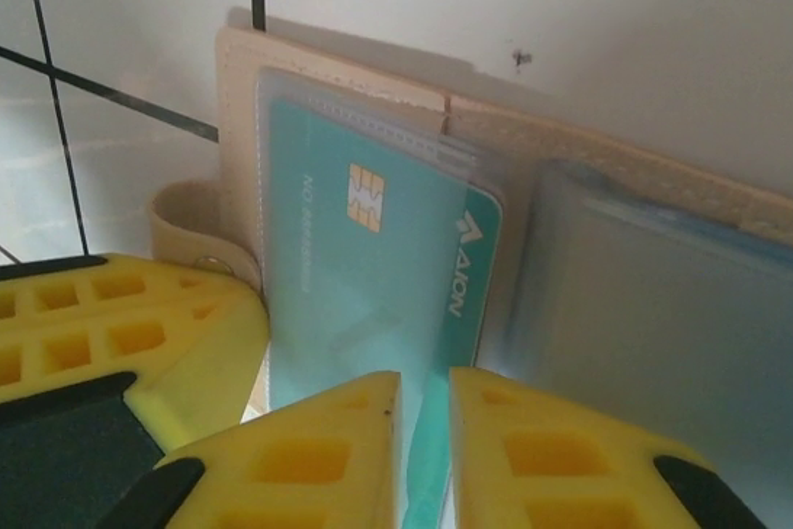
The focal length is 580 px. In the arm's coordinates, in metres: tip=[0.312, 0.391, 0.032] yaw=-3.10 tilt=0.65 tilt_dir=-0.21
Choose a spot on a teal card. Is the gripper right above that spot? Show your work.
Teal card: at (379, 239)
Going straight down, the gripper lands at: (455, 371)
Gap right in the picture ≈ -0.016 m
Gap up in the picture ≈ 0.021 m
Picture right, in the arm's axes = (cos(yaw), sin(yaw)) = (cos(-3.10), sin(-3.10)) = (-0.999, -0.042)
Picture up, in the arm's axes = (-sin(yaw), cos(yaw)) = (0.042, -0.999)
Move = gap right × picture right + gap up × picture up = -0.016 × (-0.999, -0.042) + 0.021 × (0.042, -0.999) = (0.017, -0.020) m
Target = tip + move = (0.312, 0.391) + (0.017, -0.020) = (0.329, 0.371) m
Length of the move = √(0.017² + (-0.020)²) = 0.026 m
Lined up (within 0.02 m)? 0.026 ≥ 0.02, so no
